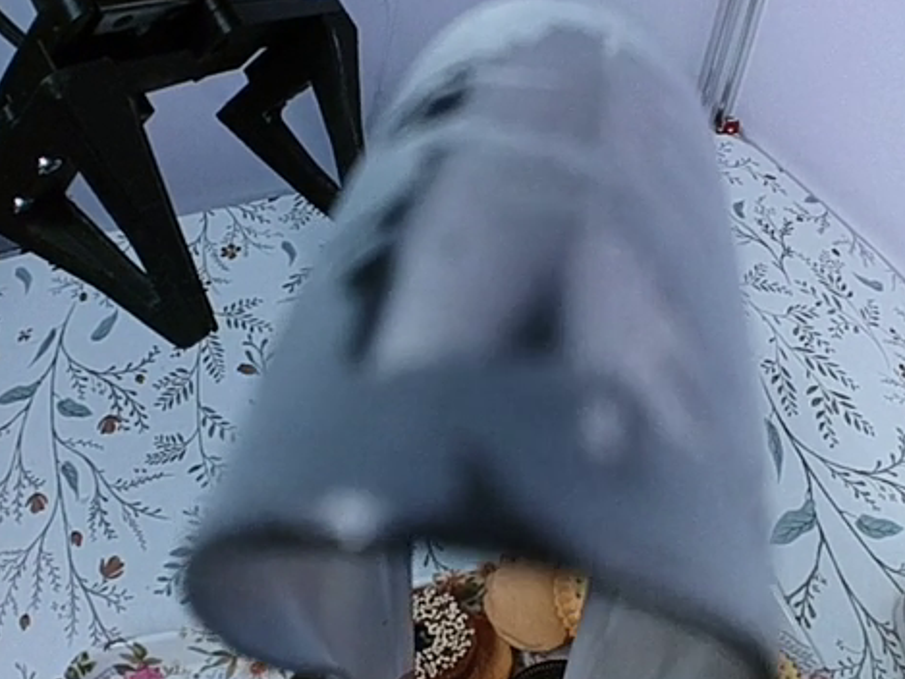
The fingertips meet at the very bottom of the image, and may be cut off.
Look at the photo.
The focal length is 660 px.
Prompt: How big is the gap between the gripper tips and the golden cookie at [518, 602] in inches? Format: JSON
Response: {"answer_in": 6.1}

